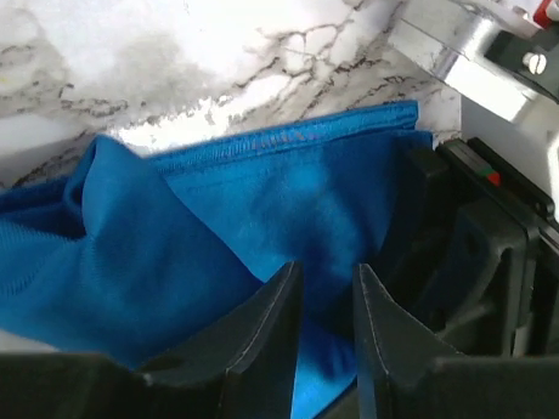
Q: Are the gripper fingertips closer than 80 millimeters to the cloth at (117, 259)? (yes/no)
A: yes
